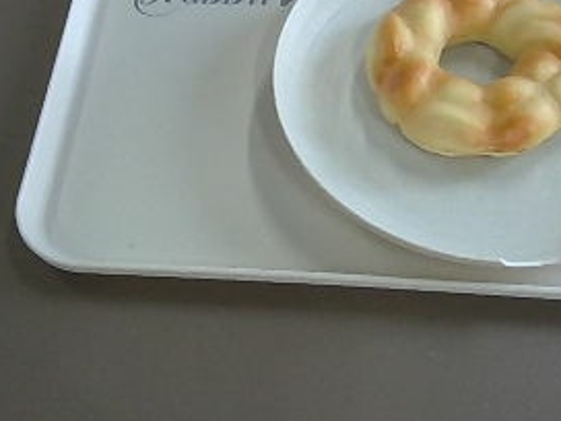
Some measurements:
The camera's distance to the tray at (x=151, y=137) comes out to 0.463 metres.
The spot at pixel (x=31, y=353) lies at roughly 0.406 metres from the camera.
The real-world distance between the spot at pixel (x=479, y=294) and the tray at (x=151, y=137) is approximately 0.172 metres.
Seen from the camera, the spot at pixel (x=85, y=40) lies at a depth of 0.496 metres.
